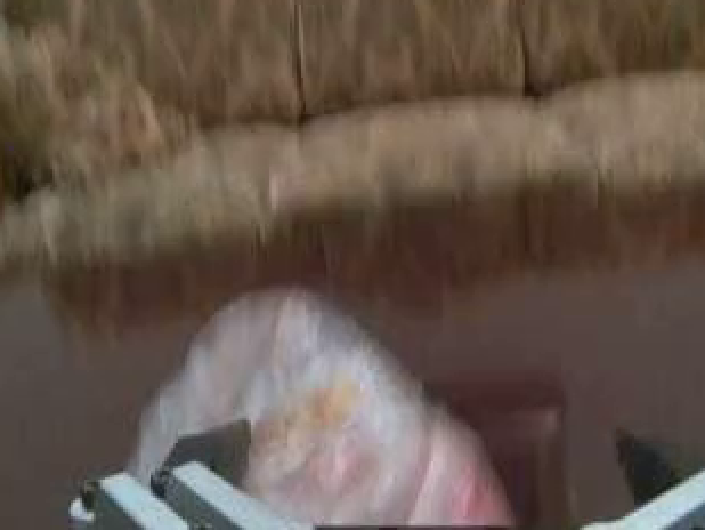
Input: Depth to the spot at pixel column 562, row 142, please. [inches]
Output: 50.9 inches
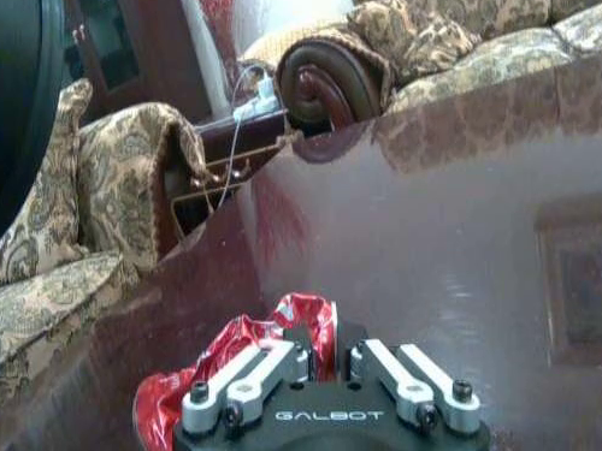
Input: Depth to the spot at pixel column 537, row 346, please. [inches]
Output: 7.8 inches
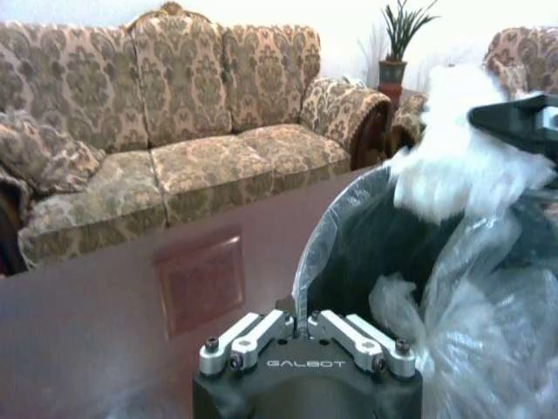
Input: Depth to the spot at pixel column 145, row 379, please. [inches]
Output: 21.1 inches
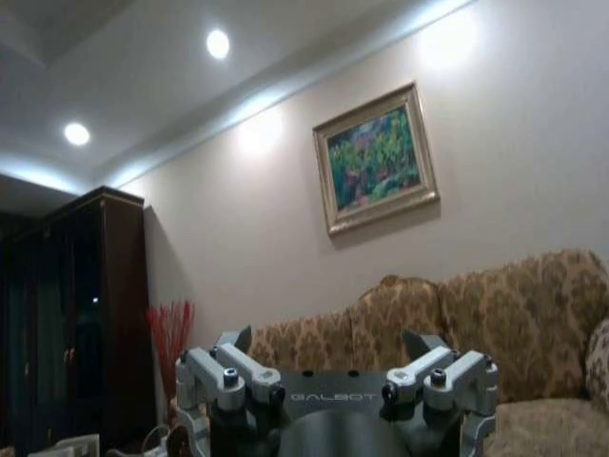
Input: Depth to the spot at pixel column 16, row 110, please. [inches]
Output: 95.1 inches
